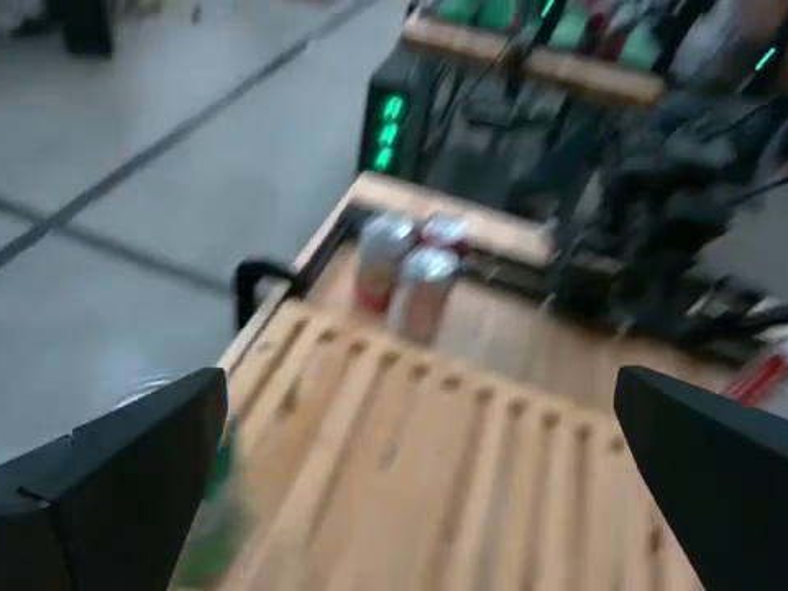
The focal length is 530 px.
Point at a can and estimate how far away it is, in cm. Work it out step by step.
Pixel: (430, 263)
Edge pixels: (397, 285), (447, 301)
Apparent size = sqrt((447 - 397)**2 + (301 - 285)**2) = 52 px
Real size ~ 6.1 cm
Distance from the camera = focal length * real size / apparent size = 530 * 6.1 / 52 = 62.2 cm
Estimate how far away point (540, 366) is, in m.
0.680
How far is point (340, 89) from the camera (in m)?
3.220
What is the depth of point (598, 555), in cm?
34.5
